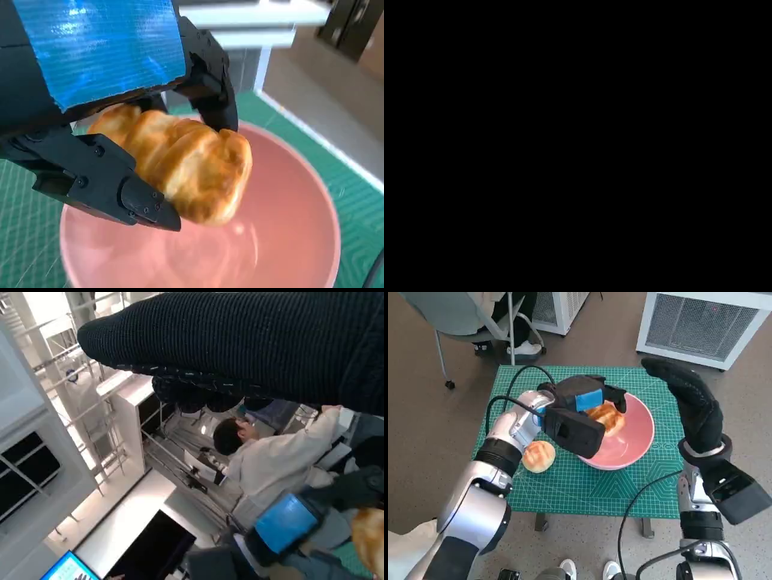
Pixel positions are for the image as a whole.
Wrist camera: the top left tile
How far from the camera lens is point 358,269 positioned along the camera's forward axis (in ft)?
0.73

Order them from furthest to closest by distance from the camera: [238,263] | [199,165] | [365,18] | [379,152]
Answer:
1. [365,18]
2. [379,152]
3. [238,263]
4. [199,165]

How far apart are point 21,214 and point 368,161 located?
1598mm

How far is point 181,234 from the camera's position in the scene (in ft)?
0.79

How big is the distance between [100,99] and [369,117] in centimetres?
203.9

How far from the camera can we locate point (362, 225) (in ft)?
0.85

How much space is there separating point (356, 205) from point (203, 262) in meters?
0.20

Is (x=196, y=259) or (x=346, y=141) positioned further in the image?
(x=346, y=141)

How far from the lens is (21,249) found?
23.6cm

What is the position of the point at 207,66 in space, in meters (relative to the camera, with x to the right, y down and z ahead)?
(0.008, -0.037, 0.111)

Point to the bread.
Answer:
(186, 165)

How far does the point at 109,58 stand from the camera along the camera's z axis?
0.200 ft

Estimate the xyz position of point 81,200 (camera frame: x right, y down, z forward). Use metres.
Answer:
(-0.034, 0.017, 0.073)

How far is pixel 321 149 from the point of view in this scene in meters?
0.35

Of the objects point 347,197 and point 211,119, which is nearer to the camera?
point 211,119

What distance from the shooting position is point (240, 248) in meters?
0.23

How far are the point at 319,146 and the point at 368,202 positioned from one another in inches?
4.15

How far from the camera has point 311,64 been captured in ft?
7.57
